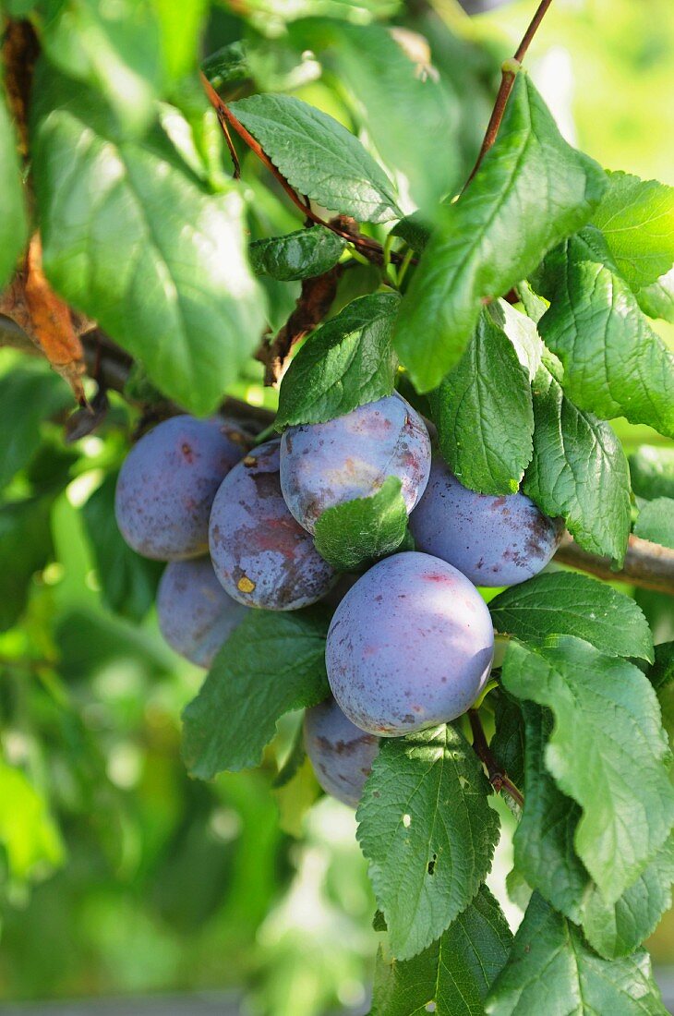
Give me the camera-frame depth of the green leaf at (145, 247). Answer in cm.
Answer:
Roughly 29 centimeters
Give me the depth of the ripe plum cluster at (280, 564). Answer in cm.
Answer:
Roughly 38 centimeters
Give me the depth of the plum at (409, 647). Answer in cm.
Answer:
Roughly 34 centimeters
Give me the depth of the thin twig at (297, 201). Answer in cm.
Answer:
Roughly 37 centimeters
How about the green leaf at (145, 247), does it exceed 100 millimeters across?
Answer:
Nope
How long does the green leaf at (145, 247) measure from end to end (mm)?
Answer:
Roughly 73 millimeters
